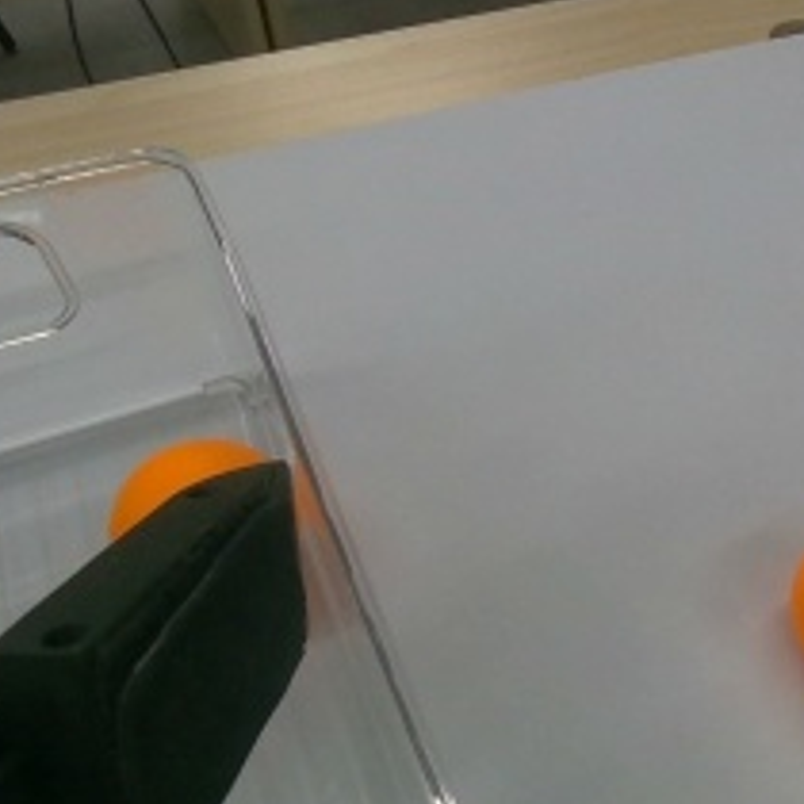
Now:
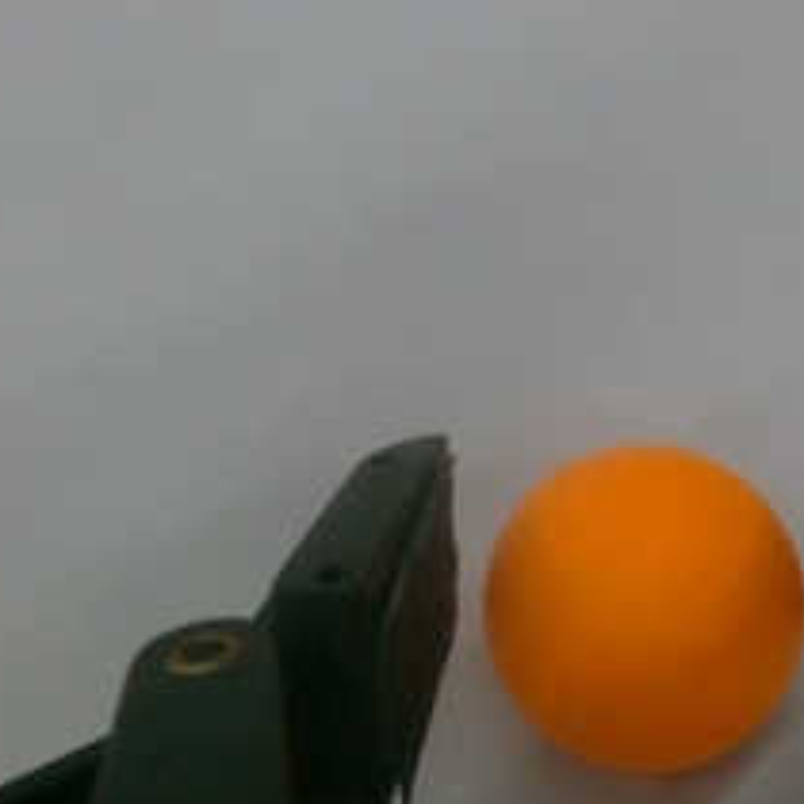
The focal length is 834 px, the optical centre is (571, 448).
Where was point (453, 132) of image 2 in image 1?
[735, 331]
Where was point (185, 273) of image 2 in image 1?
[579, 391]
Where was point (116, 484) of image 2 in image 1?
[547, 506]
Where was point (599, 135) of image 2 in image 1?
out of view
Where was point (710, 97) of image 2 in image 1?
out of view
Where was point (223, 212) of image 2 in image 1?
[599, 358]
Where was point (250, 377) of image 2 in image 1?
[621, 457]
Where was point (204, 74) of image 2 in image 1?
[582, 273]
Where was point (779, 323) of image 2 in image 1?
out of view
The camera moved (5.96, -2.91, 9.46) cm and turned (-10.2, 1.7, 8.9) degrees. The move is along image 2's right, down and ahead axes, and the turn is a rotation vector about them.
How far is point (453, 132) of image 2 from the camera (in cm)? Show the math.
Match in image 1: (735, 331)
Lens distortion: small
Corrected for the turn = (735, 331) rotated by (10.2, -1.7, -8.9) degrees = (684, 152)
Disparity in x = 684 - 453 = 231 px
Pixels from centre = 684 - 571 = 113 px
Depth = (focal length * move right - pixels from centre * move ahead) / disparity = (834 * 5.96 - 113 * 9.46) / 231 = (4970.64 - 1068.98) / 231 = 3901.66 / 231 = 16.9 cm
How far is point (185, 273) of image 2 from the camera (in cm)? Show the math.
Match in image 1: (579, 391)
Lens distortion: small
Corrected for the turn = (579, 391) rotated by (10.2, -1.7, -8.9) degrees = (533, 240)
Disparity in x = 533 - 185 = 348 px
Pixels from centre = 533 - 571 = -38 px
Depth = (focal length * move right - pixels from centre * move ahead) / disparity = (834 * 5.96 - (-38) * 9.46) / 348 = (4970.64 - (-359.48)) / 348 = 5330.12 / 348 = 15.3 cm
